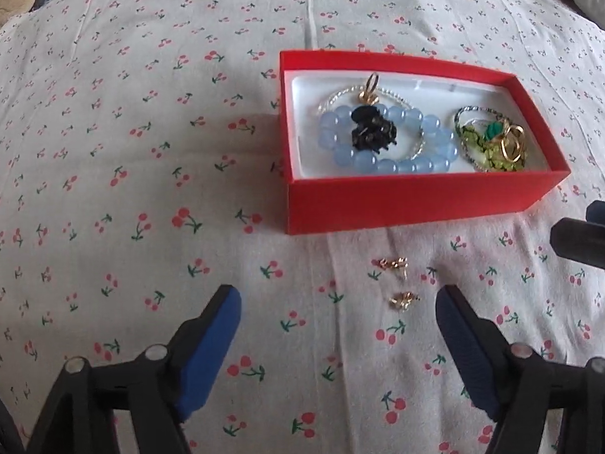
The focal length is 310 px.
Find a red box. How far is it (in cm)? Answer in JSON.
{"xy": [400, 201], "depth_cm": 15.3}
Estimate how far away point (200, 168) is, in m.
0.175
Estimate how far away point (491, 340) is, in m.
0.077
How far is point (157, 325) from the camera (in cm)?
13.2
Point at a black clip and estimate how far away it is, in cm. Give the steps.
Pixel: (373, 131)
Edges: (354, 128), (396, 128)
Apparent size = 396 − 354 = 42 px
True size ≈ 2.2 cm
Distance = focal length × true size / apparent size = 310 × 2.2 / 42 = 16.2 cm
